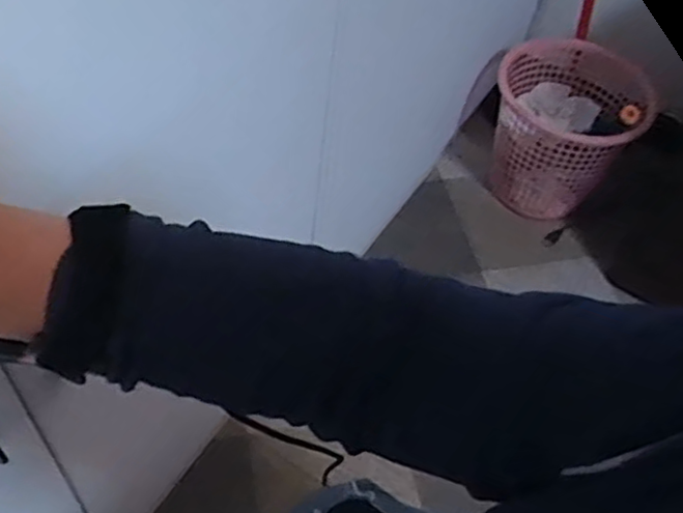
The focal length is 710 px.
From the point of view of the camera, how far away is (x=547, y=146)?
1039mm

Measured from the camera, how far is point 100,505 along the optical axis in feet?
2.423

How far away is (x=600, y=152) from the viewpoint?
1.001 metres

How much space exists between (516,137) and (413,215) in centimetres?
24.9

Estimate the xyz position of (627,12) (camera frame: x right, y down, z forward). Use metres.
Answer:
(0.406, -0.346, 1.009)

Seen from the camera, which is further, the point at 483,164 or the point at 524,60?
the point at 483,164

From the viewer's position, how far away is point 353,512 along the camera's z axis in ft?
2.083

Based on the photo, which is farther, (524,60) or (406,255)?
(406,255)

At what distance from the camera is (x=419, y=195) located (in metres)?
1.257

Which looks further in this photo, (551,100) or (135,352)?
(551,100)

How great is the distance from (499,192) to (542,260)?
0.138 meters

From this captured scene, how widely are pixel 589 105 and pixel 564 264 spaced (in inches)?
9.90

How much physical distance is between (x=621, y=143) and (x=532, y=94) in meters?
0.176

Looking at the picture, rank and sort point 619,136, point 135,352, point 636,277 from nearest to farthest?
point 135,352 → point 619,136 → point 636,277

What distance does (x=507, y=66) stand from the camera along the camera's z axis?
1.020 m

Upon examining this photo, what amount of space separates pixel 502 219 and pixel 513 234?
3.7cm

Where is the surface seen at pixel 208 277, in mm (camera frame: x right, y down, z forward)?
(-67, 10, 363)

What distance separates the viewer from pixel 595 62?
106.6 cm

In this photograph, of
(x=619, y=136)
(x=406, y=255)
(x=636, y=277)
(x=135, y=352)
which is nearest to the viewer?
(x=135, y=352)

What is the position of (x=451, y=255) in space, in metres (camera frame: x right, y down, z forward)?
(0.180, -0.002, 1.167)

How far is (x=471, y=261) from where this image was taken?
3.751ft

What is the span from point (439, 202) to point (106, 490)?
0.742 metres

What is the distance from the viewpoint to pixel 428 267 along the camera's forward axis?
1.182m
